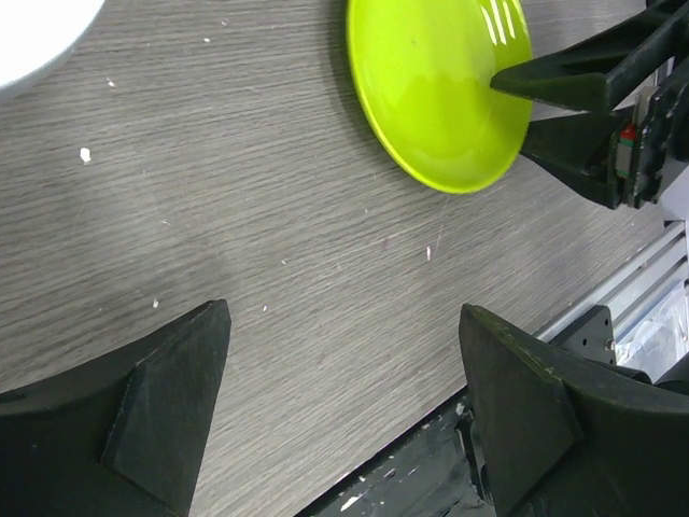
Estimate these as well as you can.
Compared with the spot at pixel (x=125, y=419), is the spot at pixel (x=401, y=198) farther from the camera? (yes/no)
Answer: yes
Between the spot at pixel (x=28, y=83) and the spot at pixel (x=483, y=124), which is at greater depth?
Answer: spot at pixel (x=483, y=124)
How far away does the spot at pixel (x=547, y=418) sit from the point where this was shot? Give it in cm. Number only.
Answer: 8.4
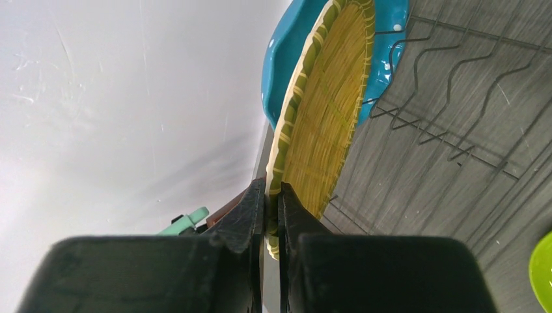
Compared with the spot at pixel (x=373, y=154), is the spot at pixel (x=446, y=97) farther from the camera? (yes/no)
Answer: no
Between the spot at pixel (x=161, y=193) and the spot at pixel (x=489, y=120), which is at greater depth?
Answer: spot at pixel (x=161, y=193)
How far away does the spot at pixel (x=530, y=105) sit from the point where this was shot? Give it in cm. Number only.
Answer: 26.0
